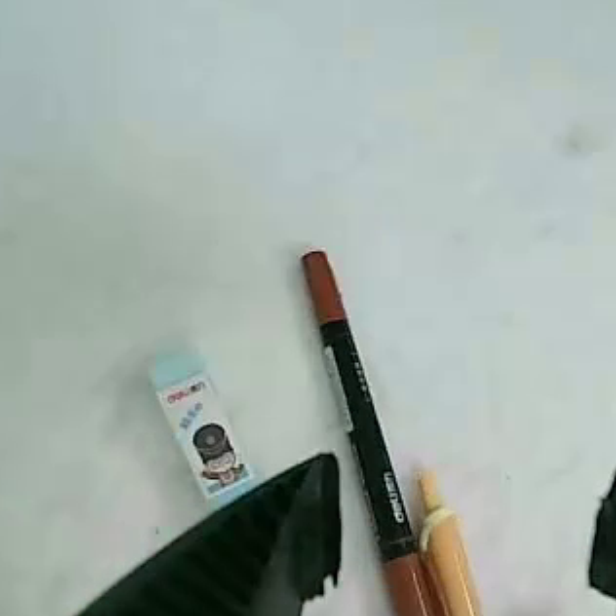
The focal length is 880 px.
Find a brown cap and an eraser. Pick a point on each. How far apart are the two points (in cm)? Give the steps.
Brown cap: pixel (420, 613), depth ≈ 26.1 cm
Eraser: pixel (190, 402), depth ≈ 26.8 cm
Gap in the image plane ≈ 9.3 cm
Depth gap = 26.8 − 26.1 = 0.7 cm
Straight-line distance = √(gap in the image plane² + depth gap²) = √(9.3² + 0.7²) = 9.3 cm
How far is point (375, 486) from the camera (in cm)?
27.0
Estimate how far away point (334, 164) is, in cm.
31.1
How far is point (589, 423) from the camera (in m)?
0.298
